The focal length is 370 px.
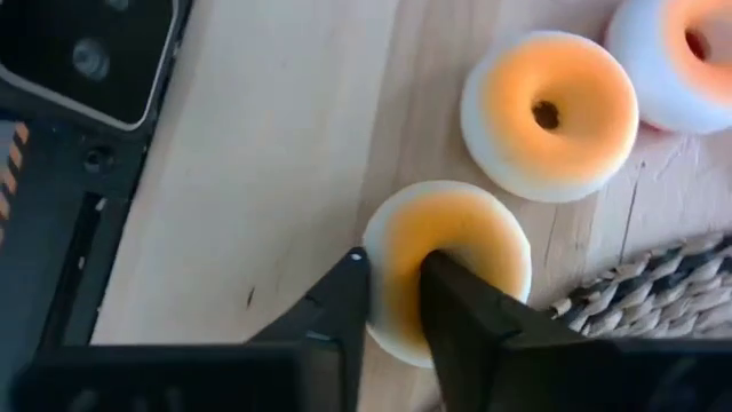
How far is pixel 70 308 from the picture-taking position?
102mm

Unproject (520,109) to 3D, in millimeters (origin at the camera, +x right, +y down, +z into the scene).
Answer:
(39, -24, 93)

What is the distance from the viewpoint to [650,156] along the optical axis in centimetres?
11.1

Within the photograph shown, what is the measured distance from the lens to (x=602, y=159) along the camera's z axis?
9.1 cm

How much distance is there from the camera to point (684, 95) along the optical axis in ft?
0.321

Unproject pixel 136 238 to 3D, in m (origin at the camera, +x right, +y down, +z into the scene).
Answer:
(-0.065, 0.010, 0.105)

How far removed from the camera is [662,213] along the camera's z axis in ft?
0.358

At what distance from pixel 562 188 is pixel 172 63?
0.372ft

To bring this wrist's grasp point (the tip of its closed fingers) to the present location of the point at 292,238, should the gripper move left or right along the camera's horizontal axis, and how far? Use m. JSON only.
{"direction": "left", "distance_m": 0.031}

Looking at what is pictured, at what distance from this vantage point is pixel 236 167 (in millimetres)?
107

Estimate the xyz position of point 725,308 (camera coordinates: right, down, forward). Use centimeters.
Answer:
(10.1, 2.9, 10.3)

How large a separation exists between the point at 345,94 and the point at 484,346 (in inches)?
3.07

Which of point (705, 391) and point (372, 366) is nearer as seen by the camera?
point (705, 391)

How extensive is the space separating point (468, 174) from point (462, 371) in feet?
0.183

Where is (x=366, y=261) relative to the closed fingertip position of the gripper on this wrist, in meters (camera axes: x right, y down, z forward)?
(-0.010, -0.004, -0.016)

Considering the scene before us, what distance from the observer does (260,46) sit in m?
0.110

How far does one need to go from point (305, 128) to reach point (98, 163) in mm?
58

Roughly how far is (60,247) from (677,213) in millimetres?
178

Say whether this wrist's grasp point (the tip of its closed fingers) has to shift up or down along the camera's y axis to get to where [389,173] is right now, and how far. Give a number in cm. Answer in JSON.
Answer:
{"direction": "up", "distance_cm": 2.7}

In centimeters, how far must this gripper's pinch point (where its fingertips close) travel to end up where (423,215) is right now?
2.3

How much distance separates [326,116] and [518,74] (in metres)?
0.053

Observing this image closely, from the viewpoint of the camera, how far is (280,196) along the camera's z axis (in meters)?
0.106

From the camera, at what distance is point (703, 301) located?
103mm

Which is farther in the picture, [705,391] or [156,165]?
[156,165]
